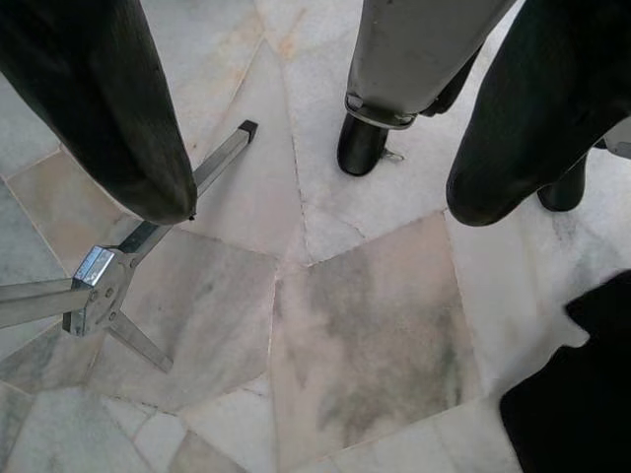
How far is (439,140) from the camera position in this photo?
0.615 metres

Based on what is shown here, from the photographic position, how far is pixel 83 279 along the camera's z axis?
0.315m

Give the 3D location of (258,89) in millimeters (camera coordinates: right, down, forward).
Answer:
(-91, -244, 625)

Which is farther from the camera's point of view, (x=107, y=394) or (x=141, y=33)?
(x=107, y=394)

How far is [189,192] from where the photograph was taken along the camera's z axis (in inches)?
4.05

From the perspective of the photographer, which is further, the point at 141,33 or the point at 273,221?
the point at 273,221

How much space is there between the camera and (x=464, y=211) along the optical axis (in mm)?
102

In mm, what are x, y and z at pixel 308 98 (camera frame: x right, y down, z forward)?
(-12, -229, 622)

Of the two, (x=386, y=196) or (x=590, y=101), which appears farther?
(x=386, y=196)

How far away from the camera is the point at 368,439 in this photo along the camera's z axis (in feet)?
2.128

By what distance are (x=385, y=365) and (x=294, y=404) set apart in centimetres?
16.5

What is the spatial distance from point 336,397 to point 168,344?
0.293 meters

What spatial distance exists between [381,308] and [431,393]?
0.529 ft

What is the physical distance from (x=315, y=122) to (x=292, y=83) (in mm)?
72

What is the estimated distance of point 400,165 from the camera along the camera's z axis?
24.45 inches

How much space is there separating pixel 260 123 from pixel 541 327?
0.549 meters

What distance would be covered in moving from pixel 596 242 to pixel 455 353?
0.913 feet

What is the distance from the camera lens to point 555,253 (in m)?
0.612

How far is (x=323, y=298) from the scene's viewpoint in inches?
25.16

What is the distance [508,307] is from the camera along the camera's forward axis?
620mm

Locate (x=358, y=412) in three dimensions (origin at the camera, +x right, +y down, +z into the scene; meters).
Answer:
(0.070, 0.278, 0.647)
